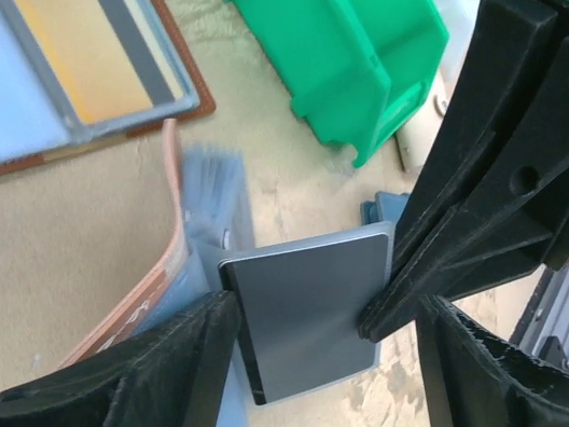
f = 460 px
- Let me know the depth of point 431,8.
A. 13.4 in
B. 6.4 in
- A
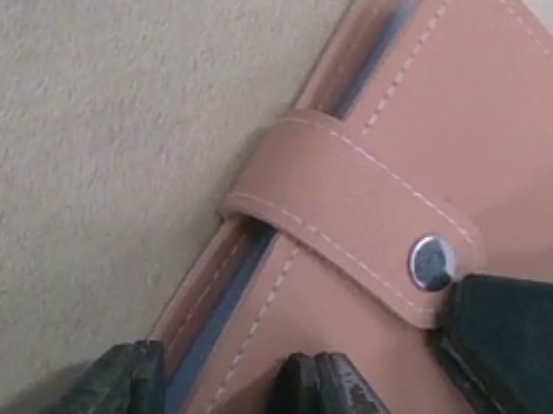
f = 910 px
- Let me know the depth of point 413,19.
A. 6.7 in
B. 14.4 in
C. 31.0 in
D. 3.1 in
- A
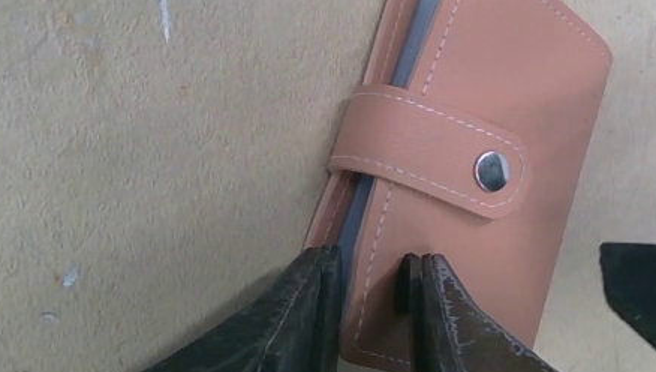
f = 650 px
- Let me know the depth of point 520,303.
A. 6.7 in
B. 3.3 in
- A
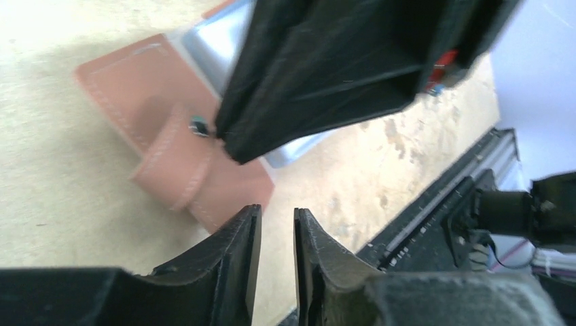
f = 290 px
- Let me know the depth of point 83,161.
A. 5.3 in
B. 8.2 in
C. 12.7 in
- A
